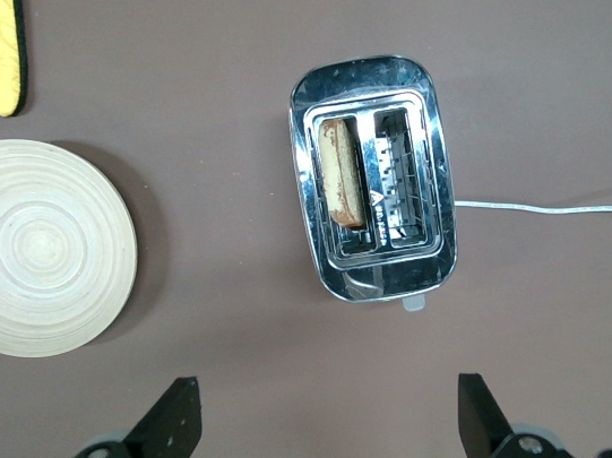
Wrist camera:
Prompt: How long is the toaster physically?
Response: That's around 25 centimeters.

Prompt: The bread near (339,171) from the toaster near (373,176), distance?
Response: The distance is about 3 centimeters.

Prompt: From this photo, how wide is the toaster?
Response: I'd put it at 15 centimeters.

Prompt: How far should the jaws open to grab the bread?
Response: Around 4 centimeters, I'd say.

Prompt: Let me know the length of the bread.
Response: 11 centimeters, roughly.

